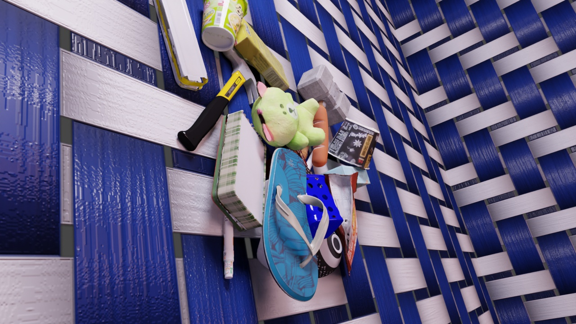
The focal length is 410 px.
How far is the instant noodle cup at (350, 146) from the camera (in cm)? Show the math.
Edge pixels: (333, 137), (373, 153)
Physical span ≈ 12.0 cm
Span in pixels = √((373 - 333)² + (153 - 137)²) = 43 px
Depth = focal length · physical span / span in pixels = 410 · 12.0 / 43 = 114.4 cm
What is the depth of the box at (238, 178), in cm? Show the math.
Edge pixels: (242, 111), (237, 228)
Physical span ≈ 21.1 cm
Span in pixels = √((242 - 237)² + (228 - 111)²) = 117 px
Depth = focal length · physical span / span in pixels = 410 · 21.1 / 117 = 73.9 cm
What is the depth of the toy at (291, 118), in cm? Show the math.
Edge pixels: (251, 109), (318, 109)
Physical span ≈ 14.4 cm
Span in pixels = 318 - 251 = 67 px
Depth = focal length · physical span / span in pixels = 410 · 14.4 / 67 = 88.1 cm
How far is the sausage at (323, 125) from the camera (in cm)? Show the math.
Edge pixels: (322, 102), (319, 167)
Physical span ≈ 16.6 cm
Span in pixels = √((322 - 319)² + (167 - 102)²) = 65 px
Depth = focal length · physical span / span in pixels = 410 · 16.6 / 65 = 104.7 cm
